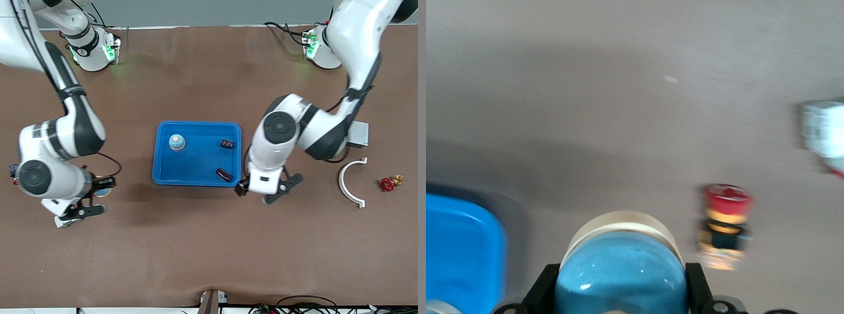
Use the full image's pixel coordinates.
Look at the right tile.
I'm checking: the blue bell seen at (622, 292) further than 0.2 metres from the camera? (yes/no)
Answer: no
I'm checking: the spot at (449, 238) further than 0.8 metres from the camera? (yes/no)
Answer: no
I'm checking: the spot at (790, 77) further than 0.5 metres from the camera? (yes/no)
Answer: no
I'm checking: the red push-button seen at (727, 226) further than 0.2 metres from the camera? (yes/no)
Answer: yes
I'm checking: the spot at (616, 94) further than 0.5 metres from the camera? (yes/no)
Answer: no
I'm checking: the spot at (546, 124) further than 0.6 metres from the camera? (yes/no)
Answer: no
